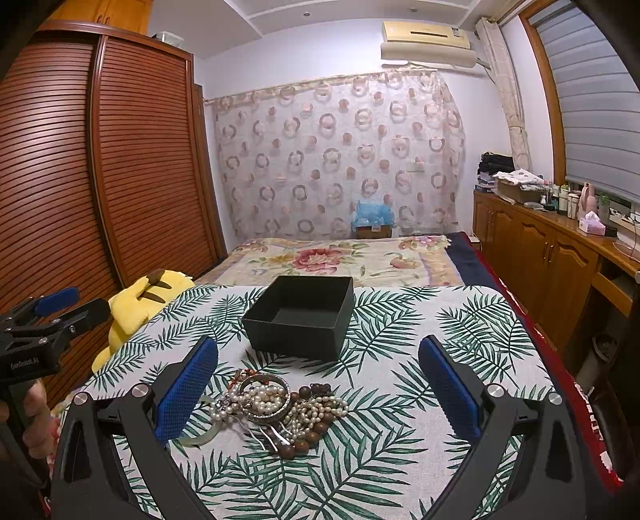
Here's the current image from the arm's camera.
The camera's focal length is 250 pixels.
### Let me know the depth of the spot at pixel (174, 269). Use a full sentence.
In camera coordinates, the spot at pixel (174, 269) has a depth of 110.3 cm.

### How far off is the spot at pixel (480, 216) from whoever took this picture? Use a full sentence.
Measured from the camera, the spot at pixel (480, 216) is 181.4 cm away.

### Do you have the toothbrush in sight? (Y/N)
N

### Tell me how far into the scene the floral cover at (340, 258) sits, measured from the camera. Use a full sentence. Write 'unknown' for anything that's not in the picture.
Seen from the camera, the floral cover at (340, 258) lies at a depth of 132.2 cm.

